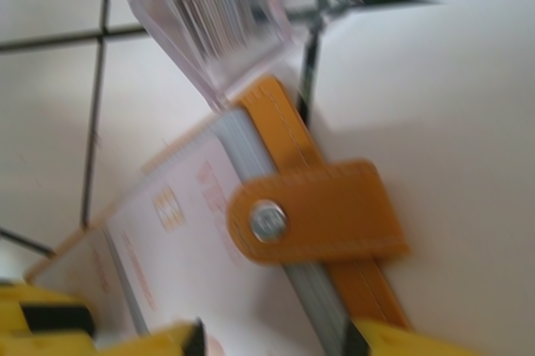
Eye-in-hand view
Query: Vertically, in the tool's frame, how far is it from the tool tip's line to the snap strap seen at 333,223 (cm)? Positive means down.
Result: -3.0
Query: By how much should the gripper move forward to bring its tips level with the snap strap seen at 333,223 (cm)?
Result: 0.6
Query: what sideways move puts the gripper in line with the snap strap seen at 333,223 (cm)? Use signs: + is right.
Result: 1.3
